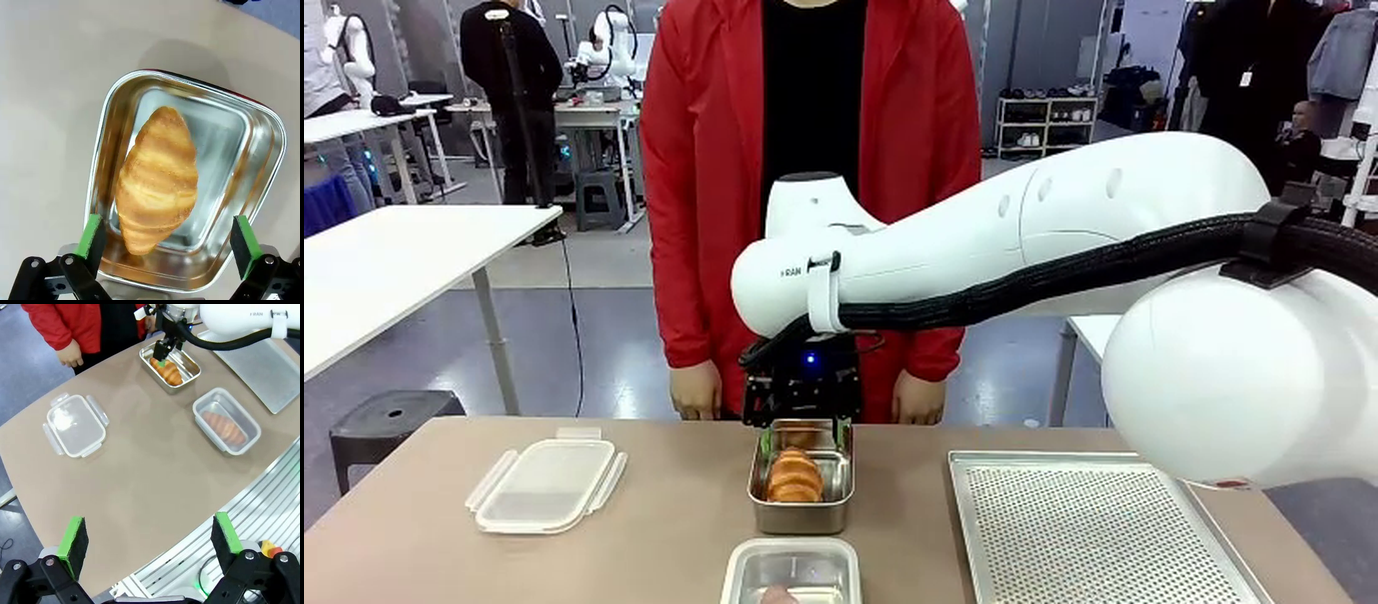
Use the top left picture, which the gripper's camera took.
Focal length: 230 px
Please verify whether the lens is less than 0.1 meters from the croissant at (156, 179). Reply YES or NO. NO
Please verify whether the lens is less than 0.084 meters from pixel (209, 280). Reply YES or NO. NO
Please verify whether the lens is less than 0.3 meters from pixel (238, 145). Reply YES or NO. YES
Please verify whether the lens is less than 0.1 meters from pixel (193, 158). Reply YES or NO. NO
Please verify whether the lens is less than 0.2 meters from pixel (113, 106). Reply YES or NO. YES
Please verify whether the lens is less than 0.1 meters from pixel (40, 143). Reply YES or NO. NO
